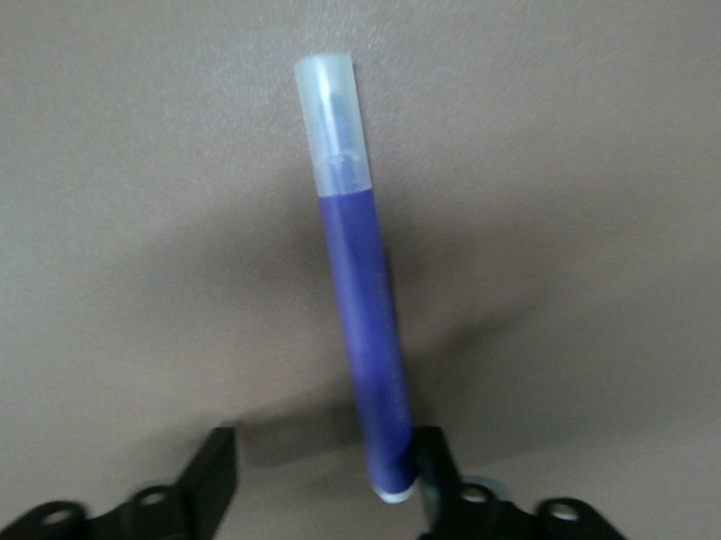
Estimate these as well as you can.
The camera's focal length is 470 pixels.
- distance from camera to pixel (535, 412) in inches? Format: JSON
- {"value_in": 5.8}
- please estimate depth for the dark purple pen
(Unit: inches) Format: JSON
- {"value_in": 5.1}
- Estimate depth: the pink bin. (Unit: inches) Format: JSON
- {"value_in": null}
